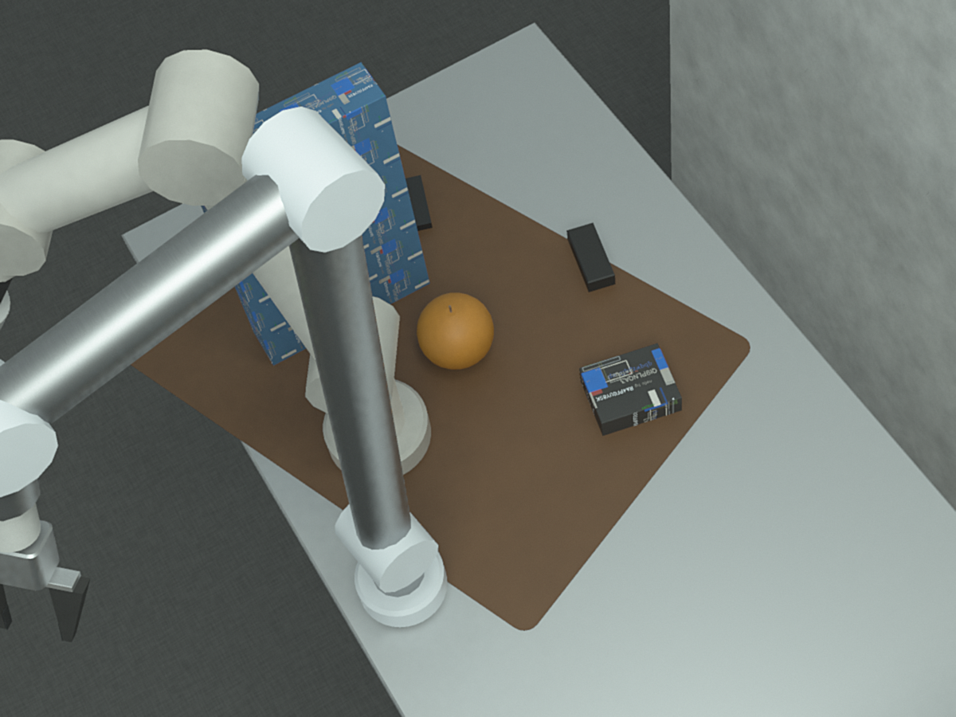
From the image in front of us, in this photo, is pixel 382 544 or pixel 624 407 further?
pixel 624 407

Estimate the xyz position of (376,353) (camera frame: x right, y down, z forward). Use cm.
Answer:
(-7.9, -0.4, 125.5)

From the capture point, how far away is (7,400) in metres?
1.071

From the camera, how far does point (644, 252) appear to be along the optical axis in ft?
5.930

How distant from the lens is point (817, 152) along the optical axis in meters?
1.967

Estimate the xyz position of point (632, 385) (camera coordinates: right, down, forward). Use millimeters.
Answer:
(161, 29, 1684)

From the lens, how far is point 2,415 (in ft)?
3.485

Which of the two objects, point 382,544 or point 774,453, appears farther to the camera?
point 774,453

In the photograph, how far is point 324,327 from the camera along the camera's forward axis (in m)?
1.200

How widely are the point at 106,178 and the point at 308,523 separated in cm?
48.7

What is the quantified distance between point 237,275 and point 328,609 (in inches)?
61.99

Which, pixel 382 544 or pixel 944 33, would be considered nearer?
pixel 382 544

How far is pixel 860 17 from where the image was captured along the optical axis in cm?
171.5

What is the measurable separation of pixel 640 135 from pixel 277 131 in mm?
2015

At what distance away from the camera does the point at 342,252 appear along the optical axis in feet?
3.714

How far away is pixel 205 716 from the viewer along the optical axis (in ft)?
8.259

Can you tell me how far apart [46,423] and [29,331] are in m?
1.934

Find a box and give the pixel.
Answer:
[630,389]
